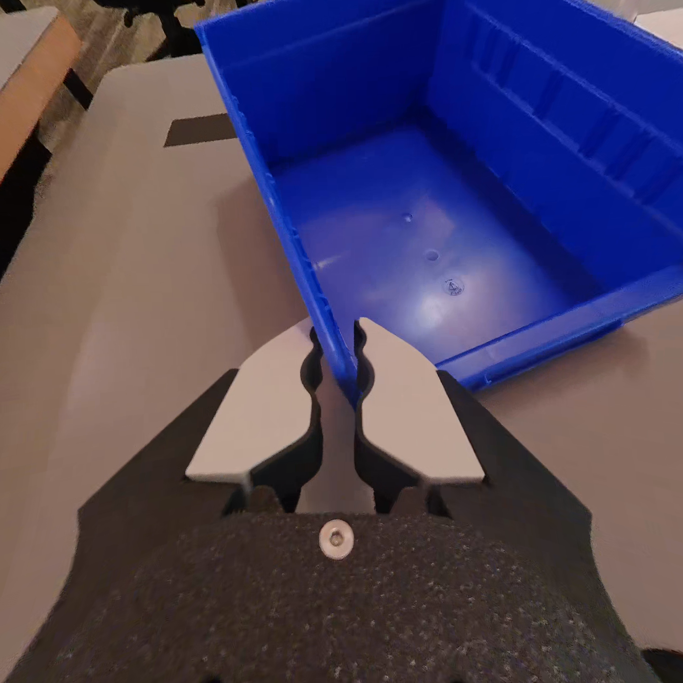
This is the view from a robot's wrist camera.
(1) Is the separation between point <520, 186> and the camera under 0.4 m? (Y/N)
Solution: Y
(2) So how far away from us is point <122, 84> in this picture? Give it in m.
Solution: approximately 0.389 m
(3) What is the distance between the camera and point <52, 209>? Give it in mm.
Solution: approximately 301 mm
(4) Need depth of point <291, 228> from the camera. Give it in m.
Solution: approximately 0.161 m
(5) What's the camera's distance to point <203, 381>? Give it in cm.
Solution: approximately 20.8 cm
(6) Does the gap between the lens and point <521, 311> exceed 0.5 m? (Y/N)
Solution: N
